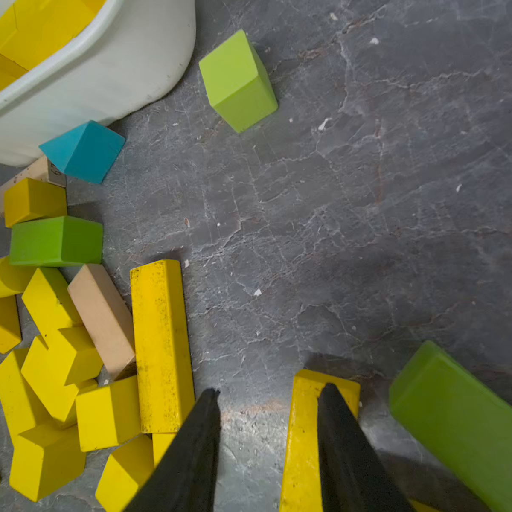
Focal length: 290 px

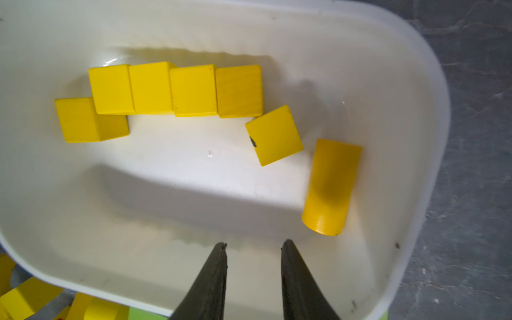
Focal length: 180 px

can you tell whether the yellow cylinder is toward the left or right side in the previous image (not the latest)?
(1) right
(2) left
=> 2
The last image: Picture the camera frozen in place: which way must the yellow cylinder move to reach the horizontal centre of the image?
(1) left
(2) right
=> 1
